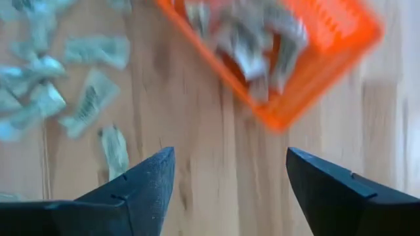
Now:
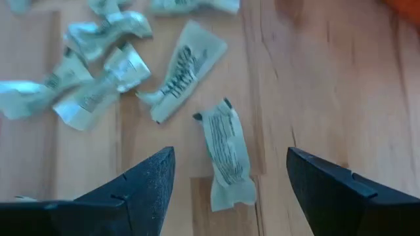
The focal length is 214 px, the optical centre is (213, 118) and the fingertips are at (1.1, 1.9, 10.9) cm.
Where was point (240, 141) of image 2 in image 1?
[124, 151]
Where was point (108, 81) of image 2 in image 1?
[34, 109]
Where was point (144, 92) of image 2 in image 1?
[62, 115]
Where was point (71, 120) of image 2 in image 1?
[7, 136]
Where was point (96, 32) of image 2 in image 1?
[21, 77]
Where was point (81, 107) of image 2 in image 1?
[14, 126]
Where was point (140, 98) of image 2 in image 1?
[59, 121]
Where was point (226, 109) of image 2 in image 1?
[114, 132]
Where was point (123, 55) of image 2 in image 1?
[45, 89]
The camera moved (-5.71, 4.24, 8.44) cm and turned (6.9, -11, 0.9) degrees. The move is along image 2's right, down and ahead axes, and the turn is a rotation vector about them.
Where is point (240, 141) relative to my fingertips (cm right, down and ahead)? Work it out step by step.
Match in image 1: (124, 151)
Lens distortion: small
With the camera's turn undone = (124, 151) rotated by (-6.9, 11, -0.9) degrees = (168, 176)
Shift in x = 168 − 240 = -72 px
Pixels from centre = 168 − 213 = -45 px
Depth = (focal length × move right − pixels from centre × move ahead) / shift = (214 × (-5.71) − (-45) × 8.44) / (-72) = (-1221.94 − (-379.8)) / (-72) = -842.14 / (-72) = 11.7 cm
Right of the camera = (x − centre x) × depth / focal length = (240 − 213) × 11.7 / 214 = 1.5 cm
Down from the camera = (y − centre y) × depth / focal length = (141 − 118) × 11.7 / 214 = 1.3 cm
Offset = (right, down, depth) − fingertips = (1.5, 1.3, 11.7) − (1.1, 1.9, 10.9) = (0.4, -0.6, 0.8) cm
Would closing now pinch that exact spot? maybe
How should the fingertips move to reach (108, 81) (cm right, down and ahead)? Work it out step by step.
Match in image 1: (34, 109)
Lens distortion: small
With the camera's turn undone = (34, 109) rotated by (-6.9, 11, -0.9) degrees = (95, 137)
Shift in y = 137 − 81 = 56 px
Pixels from centre = 137 − 118 = 19 px
Depth = (focal length × move down − pixels from centre × move ahead) / shift = (214 × 4.24 − 19 × 8.44) / 56 = (907.36 − 160.36) / 56 = 747 / 56 = 13.3 cm
Right of the camera = (x − centre x) × depth / focal length = (108 − 213) × 13.3 / 214 = -6.5 cm
Down from the camera = (y − centre y) × depth / focal length = (81 − 118) × 13.3 / 214 = -2.3 cm
Offset = (right, down, depth) − fingertips = (-6.5, -2.3, 13.3) − (1.1, 1.9, 10.9) = (-7.6, -4.2, 2.4) cm
Would closing now pinch that exact spot? no
